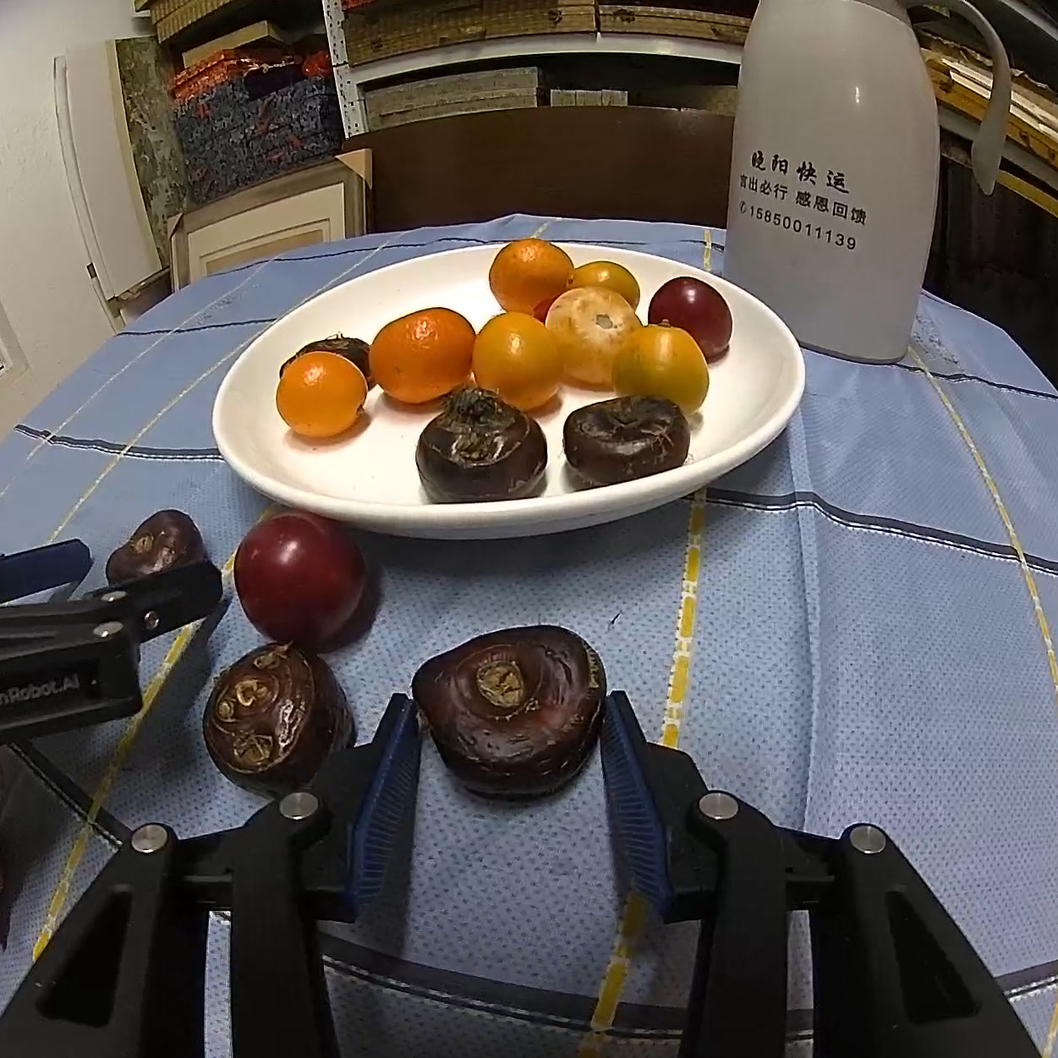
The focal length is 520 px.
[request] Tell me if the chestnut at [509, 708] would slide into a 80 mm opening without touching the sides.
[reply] Yes
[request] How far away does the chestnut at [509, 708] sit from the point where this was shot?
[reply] The chestnut at [509, 708] appears at a camera distance of 111 mm.
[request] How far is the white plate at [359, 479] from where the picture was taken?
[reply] The range from the camera to the white plate at [359, 479] is 184 mm.
